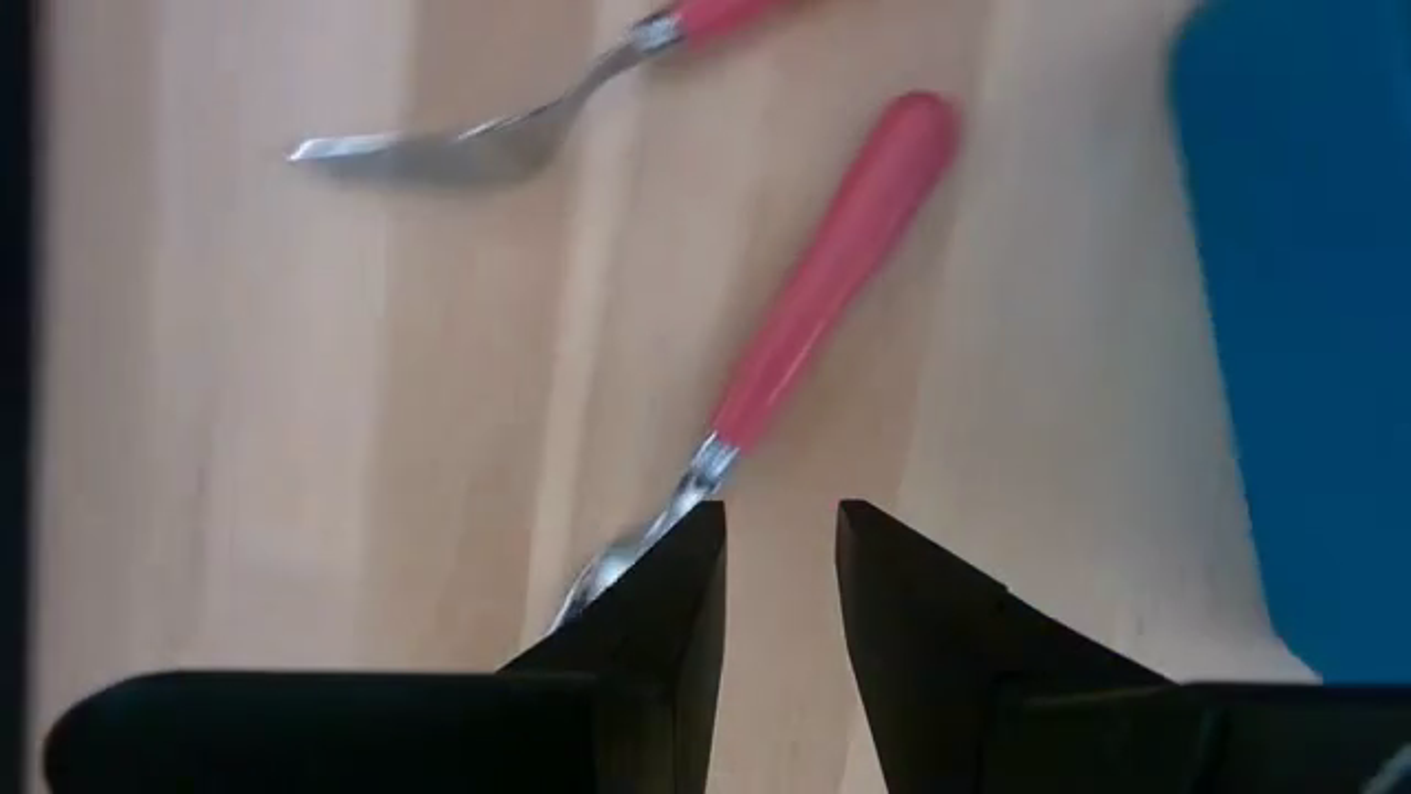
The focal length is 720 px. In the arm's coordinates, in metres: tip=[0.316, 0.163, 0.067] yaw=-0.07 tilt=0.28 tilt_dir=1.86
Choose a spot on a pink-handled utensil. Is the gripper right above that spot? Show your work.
Pink-handled utensil: at (913, 142)
Going straight down, the gripper lands at: (782, 451)
Offset right in the image ≈ 0.031 m
Offset up in the image ≈ 0.075 m
Image right, in the arm's axes = (cos(yaw), sin(yaw)) = (cos(-0.07), sin(-0.07)) = (0.998, -0.070)
Image up, in the arm's axes = (-sin(yaw), cos(yaw)) = (0.070, 0.998)
Move = offset right × image right + offset up × image up = 0.031 × (0.998, -0.070) + 0.075 × (0.070, 0.998) = (0.036, 0.073) m
Goal = tip + move = (0.316, 0.163) + (0.036, 0.073) = (0.352, 0.236) m
Length of the move = √(0.036² + 0.073²) = 0.081 m
Lined up (within 0.02 m)? 0.081 ≥ 0.02, so no
